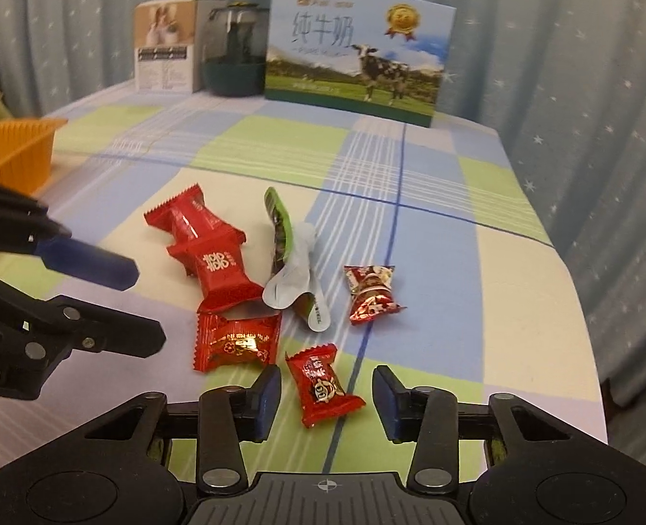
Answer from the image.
> Give me the depth of the small white box located at (166, 52). Use cm. Reply in plain English.
From where the picture was taken, the small white box located at (166, 52) is about 52.8 cm away.
> Give me the depth of pixel (280, 30). Use cm. Reply in plain English.
Pixel (280, 30) sits 48.0 cm from the camera.
> How far away from the viewer does the long red double pack located at (204, 255) sit? Use cm. Reply in plain English.
The depth at the long red double pack located at (204, 255) is 21.2 cm.
> Work out how far the small red candy located at (323, 385) is from the camera's viewpoint. Use cm. Reply in plain English.
The depth at the small red candy located at (323, 385) is 16.7 cm.
> How far from the small white box located at (166, 52) is the square red candy located at (236, 342)? Use cm. Reply in plain English.
The actual distance between the square red candy located at (236, 342) and the small white box located at (166, 52) is close to 59.4 cm.
> How far does pixel (217, 446) lie from the point of view of this shot? Use cm. Reply in plain English.
From the viewpoint of this photo, pixel (217, 446) is 6.4 cm away.
> Checking: how far is the square red candy located at (236, 342) from my camera right now? Use cm. Reply in plain English.
Seen from the camera, the square red candy located at (236, 342) lies at a depth of 18.3 cm.
